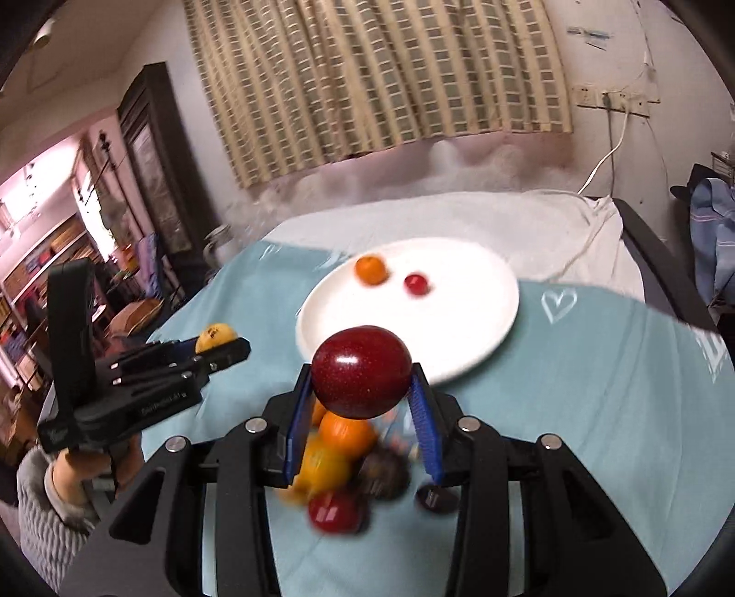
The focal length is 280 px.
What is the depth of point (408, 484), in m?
0.177
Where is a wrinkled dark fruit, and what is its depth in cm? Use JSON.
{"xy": [384, 477], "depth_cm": 17.3}
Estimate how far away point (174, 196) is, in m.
1.270
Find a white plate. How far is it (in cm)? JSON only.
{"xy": [450, 328], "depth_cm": 28.9}
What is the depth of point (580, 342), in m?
0.200
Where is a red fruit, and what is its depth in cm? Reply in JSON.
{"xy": [361, 368], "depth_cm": 10.4}
